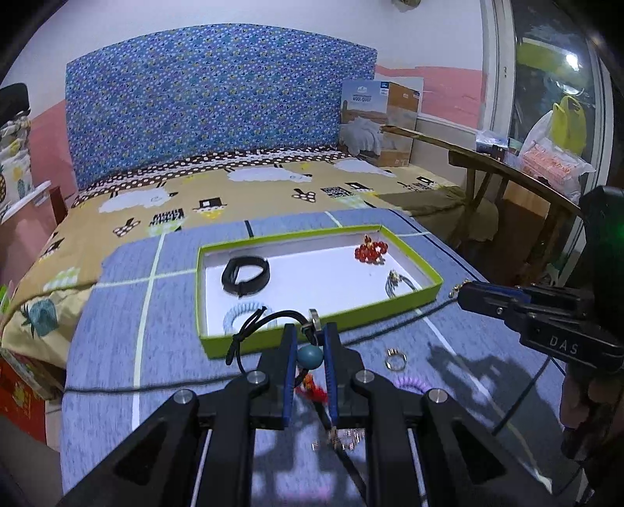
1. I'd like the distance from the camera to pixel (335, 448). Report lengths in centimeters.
14.1 cm.
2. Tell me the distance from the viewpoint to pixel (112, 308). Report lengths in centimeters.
22.2 cm.
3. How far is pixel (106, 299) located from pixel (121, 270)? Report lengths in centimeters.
6.4 cm.
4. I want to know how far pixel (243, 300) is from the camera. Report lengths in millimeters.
261 mm.
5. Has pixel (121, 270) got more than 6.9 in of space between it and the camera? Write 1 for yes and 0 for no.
1
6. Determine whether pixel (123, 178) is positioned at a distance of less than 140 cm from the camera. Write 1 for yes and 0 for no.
1
